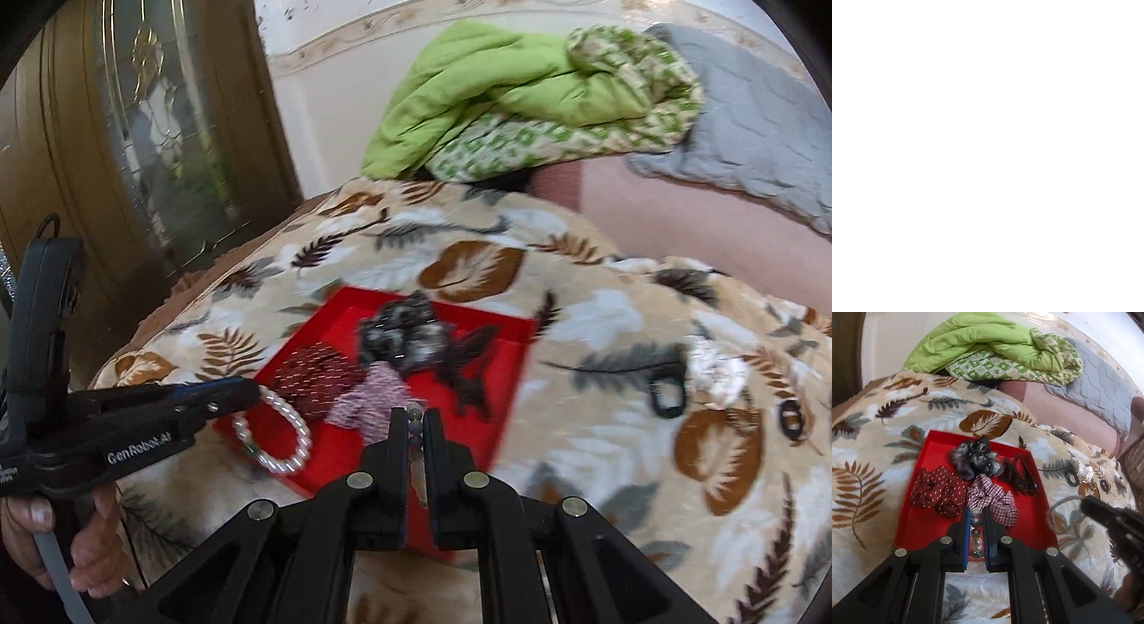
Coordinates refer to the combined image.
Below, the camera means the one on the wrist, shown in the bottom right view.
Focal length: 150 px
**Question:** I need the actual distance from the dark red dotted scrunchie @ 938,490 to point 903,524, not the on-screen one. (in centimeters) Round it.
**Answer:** Straight line: 7 cm.

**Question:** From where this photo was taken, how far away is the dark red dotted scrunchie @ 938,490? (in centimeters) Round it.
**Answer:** 20 cm.

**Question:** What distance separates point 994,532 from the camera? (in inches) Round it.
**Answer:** Roughly 3 in.

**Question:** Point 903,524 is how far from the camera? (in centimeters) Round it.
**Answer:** It's roughly 16 cm from the lens.

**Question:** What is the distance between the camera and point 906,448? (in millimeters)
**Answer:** 268 mm, roughly.

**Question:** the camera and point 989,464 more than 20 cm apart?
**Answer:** Yes

